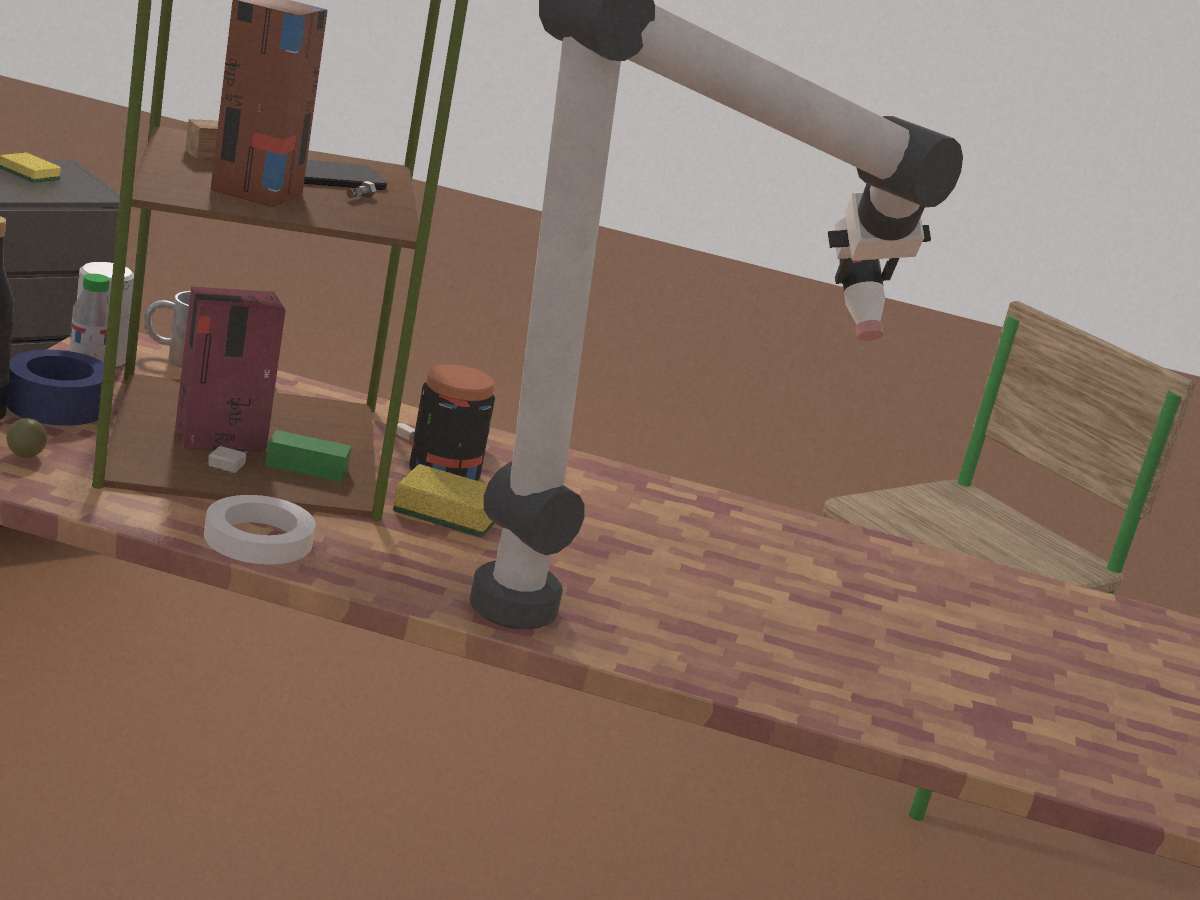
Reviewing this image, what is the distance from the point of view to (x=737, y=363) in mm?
5407

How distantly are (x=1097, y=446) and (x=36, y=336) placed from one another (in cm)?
205.1

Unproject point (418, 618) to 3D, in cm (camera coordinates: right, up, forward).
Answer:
(-18.3, -17.0, 173.2)

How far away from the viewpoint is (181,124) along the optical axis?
266.58 inches

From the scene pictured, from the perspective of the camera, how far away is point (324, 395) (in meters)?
2.224

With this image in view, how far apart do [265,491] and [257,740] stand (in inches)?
46.58

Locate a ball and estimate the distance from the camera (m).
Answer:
(26,437), 1.864 m

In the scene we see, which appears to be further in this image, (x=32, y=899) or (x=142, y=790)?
(x=142, y=790)

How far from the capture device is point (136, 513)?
5.967 feet

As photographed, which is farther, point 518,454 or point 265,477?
point 265,477

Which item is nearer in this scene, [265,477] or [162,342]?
[265,477]

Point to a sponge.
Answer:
[443, 500]

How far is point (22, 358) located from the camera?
2.016 metres

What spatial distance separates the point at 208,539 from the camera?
5.859 feet

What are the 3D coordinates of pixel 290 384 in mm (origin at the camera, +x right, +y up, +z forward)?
(-402, 85, 2236)

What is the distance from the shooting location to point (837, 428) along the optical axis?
5036 millimetres

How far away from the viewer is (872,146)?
165.2cm

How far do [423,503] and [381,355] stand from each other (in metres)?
0.310

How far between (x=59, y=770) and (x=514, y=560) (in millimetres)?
1374
